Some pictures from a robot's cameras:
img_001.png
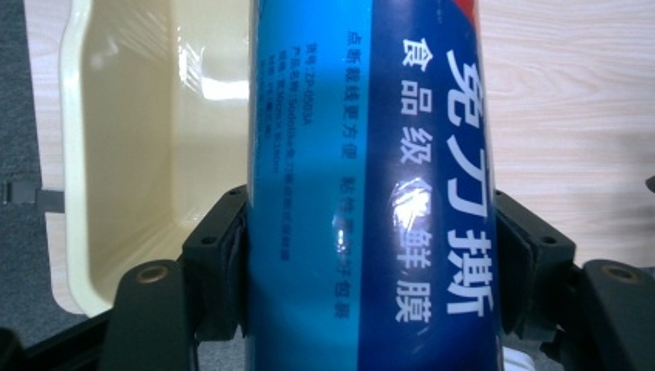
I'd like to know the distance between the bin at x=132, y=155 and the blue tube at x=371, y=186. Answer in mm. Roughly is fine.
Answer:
232 mm
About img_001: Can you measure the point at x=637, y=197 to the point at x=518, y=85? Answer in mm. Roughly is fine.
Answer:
255 mm
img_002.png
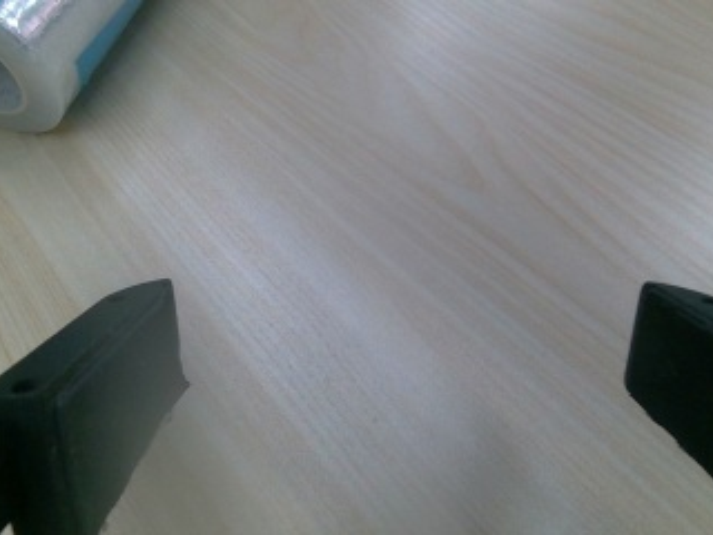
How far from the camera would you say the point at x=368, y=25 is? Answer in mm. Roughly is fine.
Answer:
224 mm
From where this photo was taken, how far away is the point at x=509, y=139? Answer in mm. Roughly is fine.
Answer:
194 mm
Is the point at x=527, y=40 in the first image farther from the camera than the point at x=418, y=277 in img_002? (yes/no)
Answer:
yes
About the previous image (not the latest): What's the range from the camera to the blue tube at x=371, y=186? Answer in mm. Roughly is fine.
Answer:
61 mm
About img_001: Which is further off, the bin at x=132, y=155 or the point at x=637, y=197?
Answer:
the point at x=637, y=197
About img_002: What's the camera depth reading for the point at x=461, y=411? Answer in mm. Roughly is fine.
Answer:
141 mm
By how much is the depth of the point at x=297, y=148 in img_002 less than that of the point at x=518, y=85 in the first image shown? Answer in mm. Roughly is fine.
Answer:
209 mm
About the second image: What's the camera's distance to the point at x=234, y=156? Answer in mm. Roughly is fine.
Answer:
181 mm
